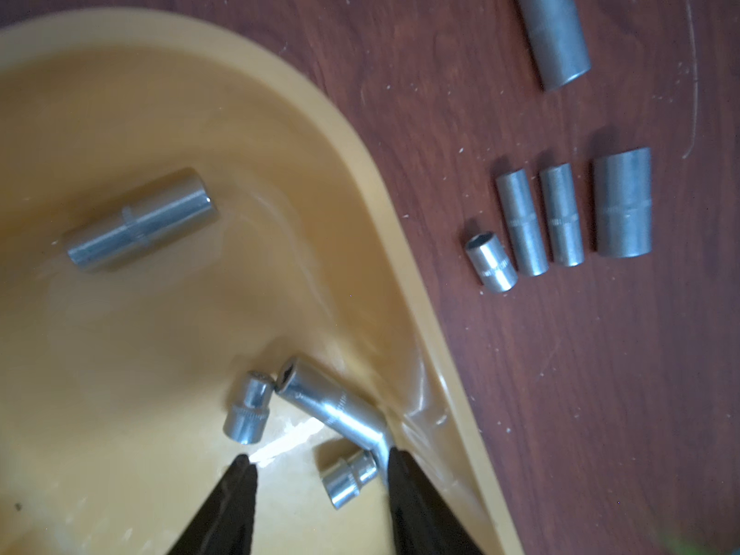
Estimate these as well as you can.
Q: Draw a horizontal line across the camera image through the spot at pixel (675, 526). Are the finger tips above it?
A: yes
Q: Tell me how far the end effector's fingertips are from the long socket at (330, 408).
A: about 36 millimeters
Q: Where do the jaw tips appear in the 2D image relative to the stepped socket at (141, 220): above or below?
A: below
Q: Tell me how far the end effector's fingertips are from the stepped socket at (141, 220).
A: about 96 millimeters
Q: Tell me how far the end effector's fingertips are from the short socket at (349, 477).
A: about 53 millimeters
